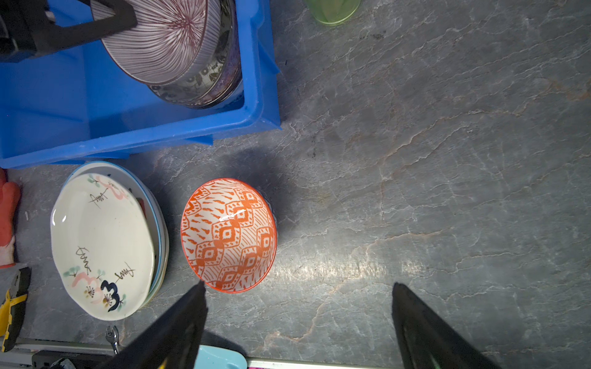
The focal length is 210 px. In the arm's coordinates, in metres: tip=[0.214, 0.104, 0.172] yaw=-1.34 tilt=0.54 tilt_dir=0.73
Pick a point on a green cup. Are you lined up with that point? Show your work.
Green cup: pixel (327, 13)
Going straight down, the gripper lands at: (332, 222)
Gap right in the picture ≈ -0.003 m
Gap up in the picture ≈ 0.214 m
Picture right, in the arm's axes = (cos(yaw), sin(yaw)) = (cos(-1.34), sin(-1.34)) = (0.229, -0.973)
Picture up, in the arm's axes = (-sin(yaw), cos(yaw)) = (0.973, 0.229)
Move = gap right · picture right + gap up · picture up = -0.003 · (0.229, -0.973) + 0.214 · (0.973, 0.229) = (0.208, 0.052) m
Target = tip + move = (0.214, 0.104) + (0.208, 0.052) = (0.422, 0.156) m
Length of the move = √(0.208² + 0.052²) = 0.214 m
Lined up (within 0.02 m)? 0.214 ≥ 0.02, so no
